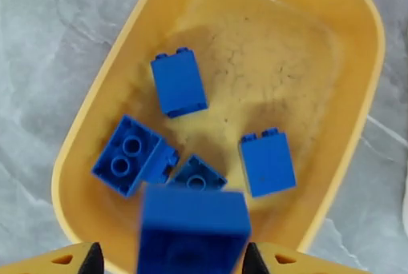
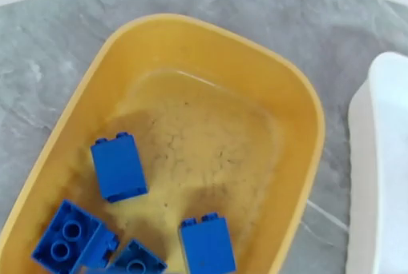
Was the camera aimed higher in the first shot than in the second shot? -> no
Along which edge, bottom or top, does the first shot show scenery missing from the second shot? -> bottom
